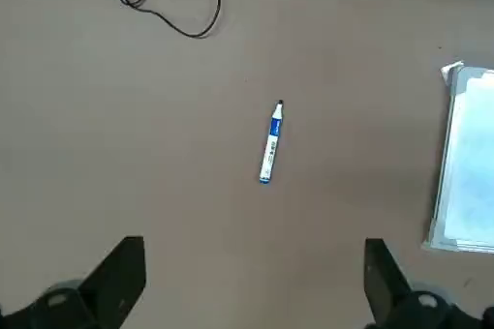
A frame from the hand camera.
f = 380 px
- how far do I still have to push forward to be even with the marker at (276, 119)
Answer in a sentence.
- Ignoring sideways offset, the marker at (276, 119) is ahead of the fingertips along the gripper's pointing direction by 17.7 in.
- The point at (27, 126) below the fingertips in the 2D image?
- No.
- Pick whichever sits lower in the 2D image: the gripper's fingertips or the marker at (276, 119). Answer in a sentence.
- In the 2D image, the gripper's fingertips appear lower than the marker at (276, 119).
